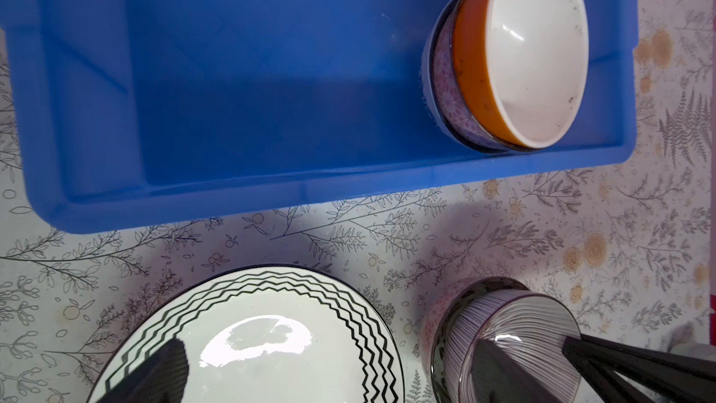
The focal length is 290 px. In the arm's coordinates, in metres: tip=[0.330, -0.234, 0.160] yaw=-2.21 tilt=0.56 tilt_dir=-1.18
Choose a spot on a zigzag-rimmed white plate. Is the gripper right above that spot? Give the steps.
Zigzag-rimmed white plate: pixel (286, 366)
Going straight down, the gripper lands at: (280, 272)
Gap right in the image ≈ 0.010 m
Gap up in the image ≈ -0.079 m
Image right, in the arm's axes = (cos(yaw), sin(yaw)) = (cos(-2.21), sin(-2.21)) = (-0.597, -0.803)
Image up, in the arm's axes = (-sin(yaw), cos(yaw)) = (0.803, -0.597)
Move = gap right * image right + gap up * image up = 0.010 * (-0.597, -0.803) + (-0.079) * (0.803, -0.597) = (-0.069, 0.039) m
Goal = tip + move = (0.330, -0.234) + (-0.069, 0.039) = (0.261, -0.195) m
Distance to move = sqrt((-0.069)^2 + 0.039^2) = 0.079 m
Lined up (within 0.02 m)? 0.079 >= 0.02, so no
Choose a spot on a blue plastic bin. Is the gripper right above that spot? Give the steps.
Blue plastic bin: pixel (240, 49)
Going straight down, the gripper lands at: (280, 272)
Gap right in the image ≈ -0.024 m
Gap up in the image ≈ 0.149 m
Image right, in the arm's axes = (cos(yaw), sin(yaw)) = (cos(-2.21), sin(-2.21)) = (-0.597, -0.803)
Image up, in the arm's axes = (-sin(yaw), cos(yaw)) = (0.803, -0.597)
Move = gap right * image right + gap up * image up = -0.024 * (-0.597, -0.803) + 0.149 * (0.803, -0.597) = (0.134, -0.070) m
Goal = tip + move = (0.330, -0.234) + (0.134, -0.070) = (0.464, -0.304) m
Distance to move = sqrt(0.134^2 + (-0.070)^2) = 0.151 m
Lined up (within 0.02 m)? 0.151 >= 0.02, so no
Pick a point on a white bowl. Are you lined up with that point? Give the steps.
White bowl: pixel (533, 44)
Going straight down, the gripper lands at: (280, 272)
Gap right in the image ≈ 0.186 m
Gap up in the image ≈ 0.152 m
Image right, in the arm's axes = (cos(yaw), sin(yaw)) = (cos(-2.21), sin(-2.21)) = (-0.597, -0.803)
Image up, in the arm's axes = (-sin(yaw), cos(yaw)) = (0.803, -0.597)
Move = gap right * image right + gap up * image up = 0.186 * (-0.597, -0.803) + 0.152 * (0.803, -0.597) = (0.011, -0.240) m
Goal = tip + move = (0.330, -0.234) + (0.011, -0.240) = (0.341, -0.474) m
Distance to move = sqrt(0.011^2 + (-0.240)^2) = 0.240 m
Lined up (within 0.02 m)? 0.240 >= 0.02, so no
